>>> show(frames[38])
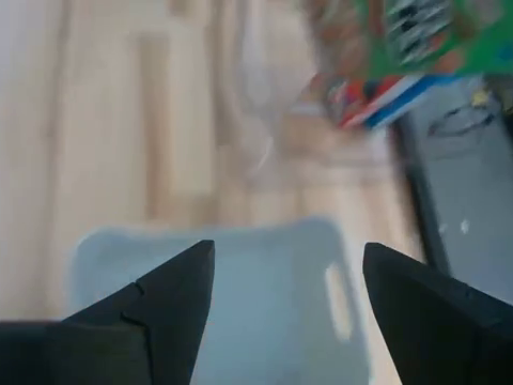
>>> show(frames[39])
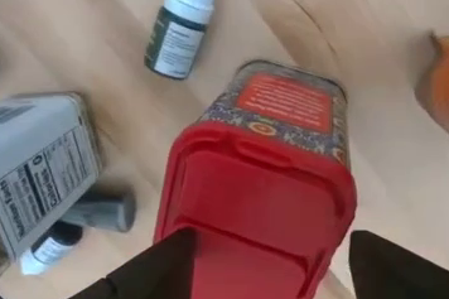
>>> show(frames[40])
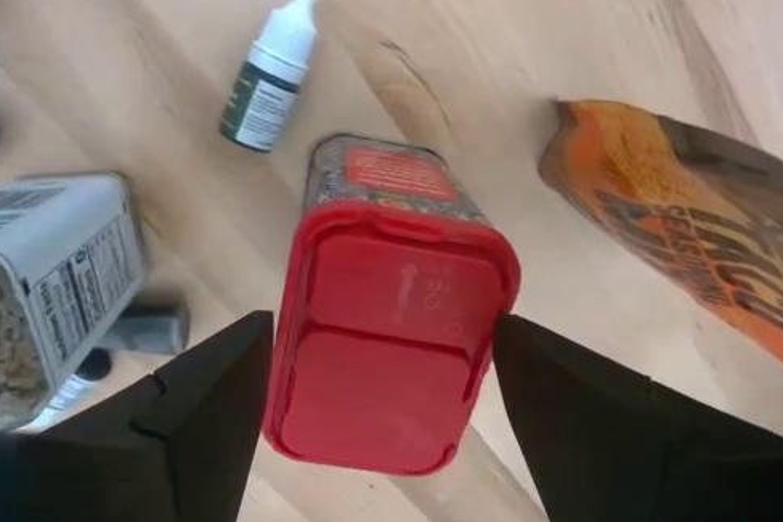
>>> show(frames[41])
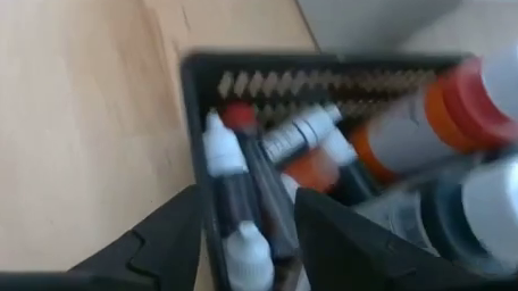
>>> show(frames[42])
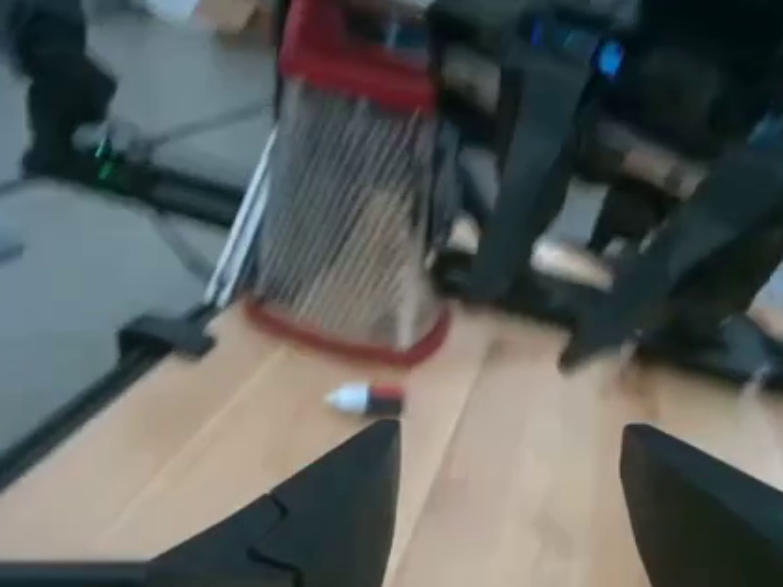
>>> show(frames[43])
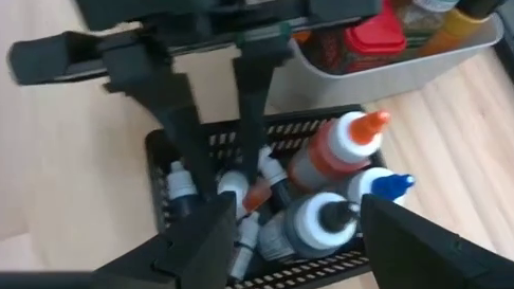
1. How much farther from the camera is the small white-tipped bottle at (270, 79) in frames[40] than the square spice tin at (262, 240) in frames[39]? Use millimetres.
44 mm
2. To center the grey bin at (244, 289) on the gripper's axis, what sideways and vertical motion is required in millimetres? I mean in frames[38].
left by 28 mm; down by 135 mm
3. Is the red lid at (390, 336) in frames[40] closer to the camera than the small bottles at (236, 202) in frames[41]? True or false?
true
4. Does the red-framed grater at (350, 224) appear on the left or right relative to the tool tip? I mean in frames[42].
left
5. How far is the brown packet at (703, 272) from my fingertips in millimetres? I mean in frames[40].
69 mm
